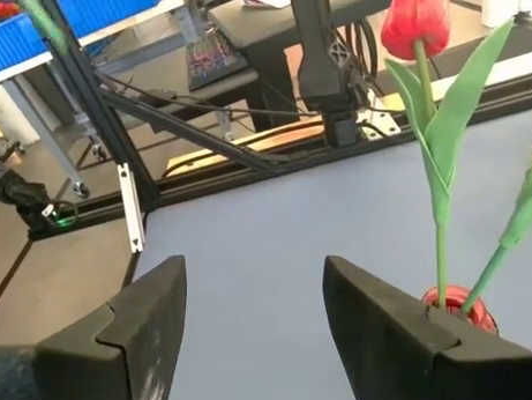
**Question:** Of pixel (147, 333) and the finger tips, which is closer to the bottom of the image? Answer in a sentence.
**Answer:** Pixel (147, 333) is closer to the bottom edge than the finger tips.

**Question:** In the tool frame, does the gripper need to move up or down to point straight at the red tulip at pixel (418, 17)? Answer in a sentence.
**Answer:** For pointing at the red tulip at pixel (418, 17), the required vertical shift in the tool frame is up.

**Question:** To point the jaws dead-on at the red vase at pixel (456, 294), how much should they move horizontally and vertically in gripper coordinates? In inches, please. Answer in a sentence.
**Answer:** The alignment correction needed for the red vase at pixel (456, 294) in the end effector's frame is 5.4 in to the right and 3.1 in down.

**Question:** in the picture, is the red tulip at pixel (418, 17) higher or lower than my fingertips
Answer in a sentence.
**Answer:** The red tulip at pixel (418, 17) is higher in the picture.

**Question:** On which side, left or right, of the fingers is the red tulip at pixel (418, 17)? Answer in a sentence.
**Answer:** Relative to my fingers, the red tulip at pixel (418, 17) is on my right.

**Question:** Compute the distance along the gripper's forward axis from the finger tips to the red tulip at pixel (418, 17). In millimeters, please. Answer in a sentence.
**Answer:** Projected onto the approach axis, the distance from the fingertips to the red tulip at pixel (418, 17) comes to 105 mm.

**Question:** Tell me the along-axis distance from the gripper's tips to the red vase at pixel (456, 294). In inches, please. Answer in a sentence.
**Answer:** The axial distance from the jaws to the red vase at pixel (456, 294) is 4.3 in.

